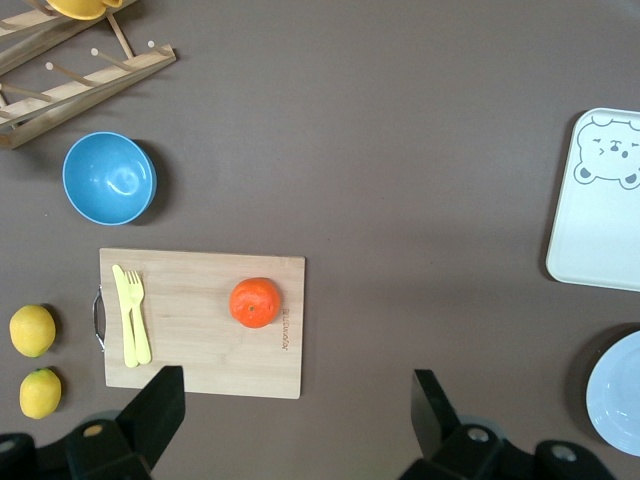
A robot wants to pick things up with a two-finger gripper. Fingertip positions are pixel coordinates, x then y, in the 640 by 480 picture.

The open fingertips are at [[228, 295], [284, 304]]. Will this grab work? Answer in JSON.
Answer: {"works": true}

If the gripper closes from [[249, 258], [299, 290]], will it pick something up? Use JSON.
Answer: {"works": false, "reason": "misses"}

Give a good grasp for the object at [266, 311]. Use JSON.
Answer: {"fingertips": [[231, 285], [280, 317]]}

